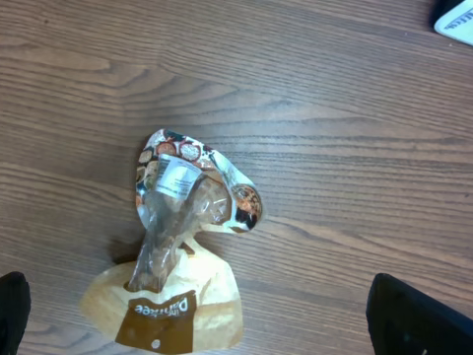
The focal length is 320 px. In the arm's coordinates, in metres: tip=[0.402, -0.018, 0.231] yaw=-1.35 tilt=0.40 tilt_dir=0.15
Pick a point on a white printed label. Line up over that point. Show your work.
White printed label: at (177, 176)
Going straight down, the gripper lands at: (185, 204)
Error right in the picture ≈ -0.008 m
Error up in the picture ≈ 0.025 m
Picture right, in the arm's axes = (cos(yaw), sin(yaw)) = (cos(-1.35), sin(-1.35)) = (0.219, -0.976)
Picture up, in the arm's axes = (-sin(yaw), cos(yaw)) = (0.976, 0.219)
Move = error right × picture right + error up × picture up = -0.008 × (0.219, -0.976) + 0.025 × (0.976, 0.219) = (0.023, 0.013) m
New position = tip + move = (0.402, -0.018) + (0.023, 0.013) = (0.425, -0.005) m
Length of the move = √(0.023² + 0.013²) = 0.026 m
Lined up before the move (within 0.02 m)? 0.026 ≥ 0.02, so no
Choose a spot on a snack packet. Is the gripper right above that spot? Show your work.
Snack packet: at (160, 302)
Going straight down, the gripper lands at: (185, 204)
Error right in the picture ≈ -0.022 m
Error up in the picture ≈ -0.088 m
Picture right, in the arm's axes = (cos(yaw), sin(yaw)) = (cos(-1.35), sin(-1.35)) = (0.219, -0.976)
Picture up, in the arm's axes = (-sin(yaw), cos(yaw)) = (0.976, 0.219)
Move = error right × picture right + error up × picture up = -0.022 × (0.219, -0.976) + (-0.088) × (0.976, 0.219) = (-0.091, 0.002) m
New position = tip + move = (0.402, -0.018) + (-0.091, 0.002) = (0.311, -0.016) m
Length of the move = √((-0.091)² + 0.002²) = 0.091 m
Lined up (within 0.02 m)? 0.091 ≥ 0.02, so no
